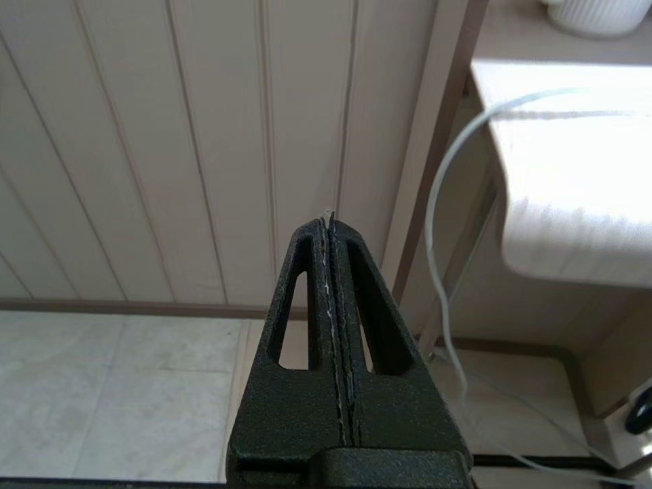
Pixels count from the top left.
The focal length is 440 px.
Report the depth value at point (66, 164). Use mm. Depth: 721mm.
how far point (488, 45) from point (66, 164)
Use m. Roughly 0.663m.
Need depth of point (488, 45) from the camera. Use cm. 46.2cm, roughly.
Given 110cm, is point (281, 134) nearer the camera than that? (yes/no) Yes.
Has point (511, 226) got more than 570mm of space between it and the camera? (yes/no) No.
